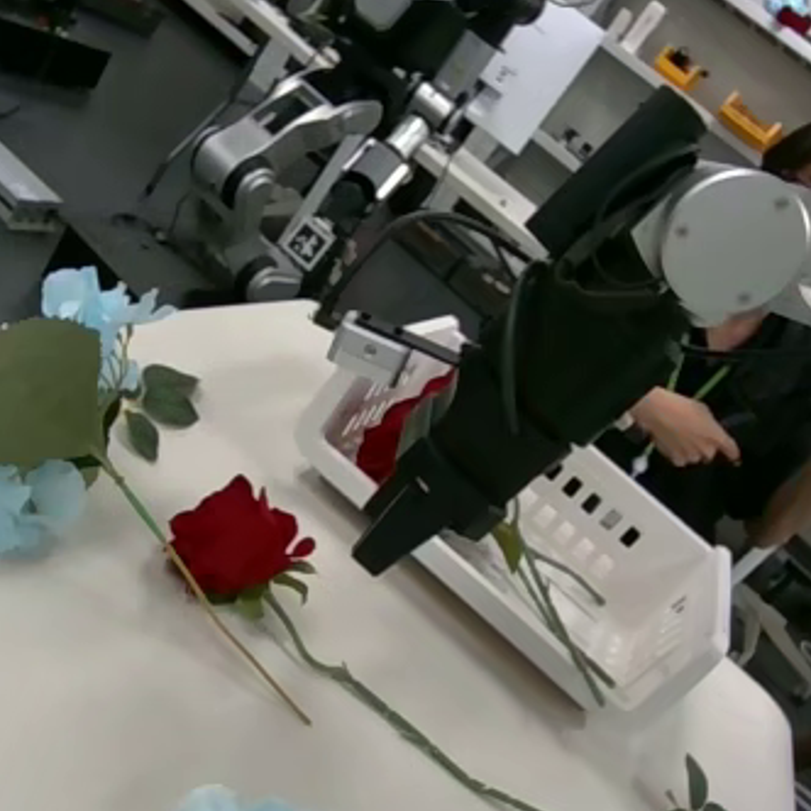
the red rose at <233, 541> real width = 6.5cm
